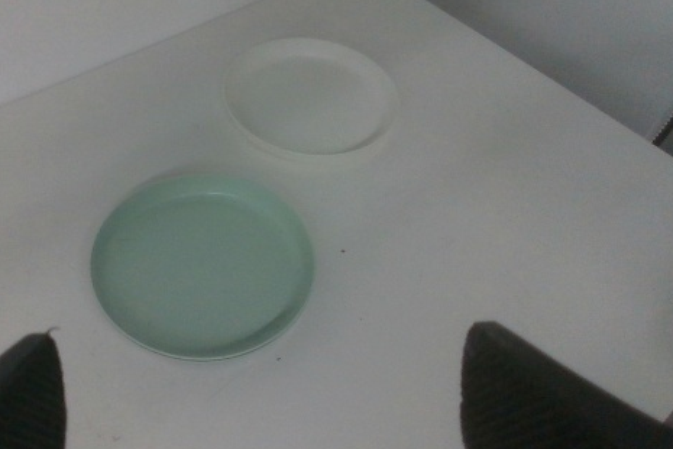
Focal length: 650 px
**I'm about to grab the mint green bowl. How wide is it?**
Roughly 185 millimeters.

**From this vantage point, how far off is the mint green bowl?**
Roughly 562 millimeters.

